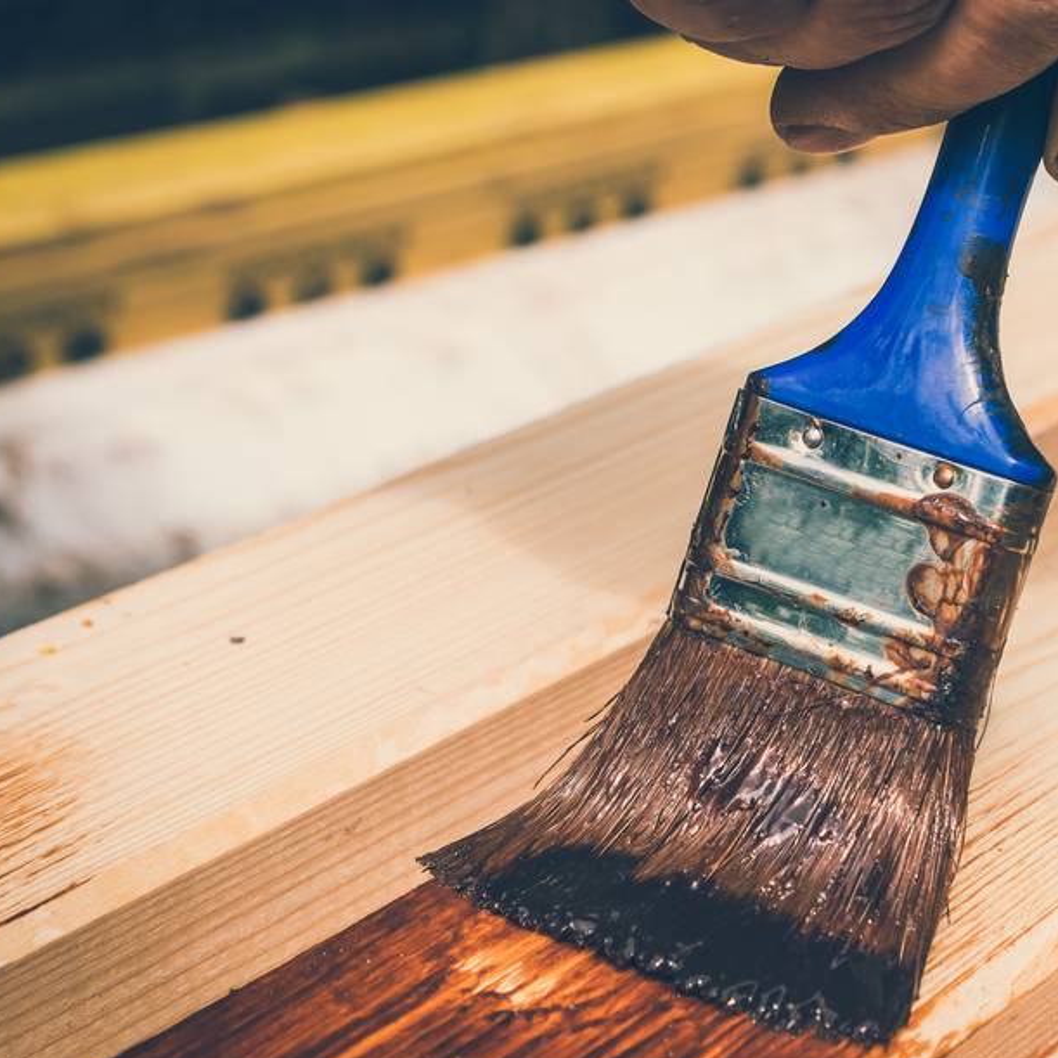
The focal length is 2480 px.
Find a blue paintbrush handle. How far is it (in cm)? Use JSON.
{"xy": [941, 309], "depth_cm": 45.7}
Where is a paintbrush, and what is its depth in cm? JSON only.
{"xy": [818, 651], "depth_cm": 45.2}
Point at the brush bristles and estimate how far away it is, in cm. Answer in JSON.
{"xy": [740, 842], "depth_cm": 44.4}
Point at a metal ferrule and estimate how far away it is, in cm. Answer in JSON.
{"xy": [859, 560], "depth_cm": 44.9}
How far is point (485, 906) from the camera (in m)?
0.437
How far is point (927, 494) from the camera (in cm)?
44.6
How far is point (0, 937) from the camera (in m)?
0.418
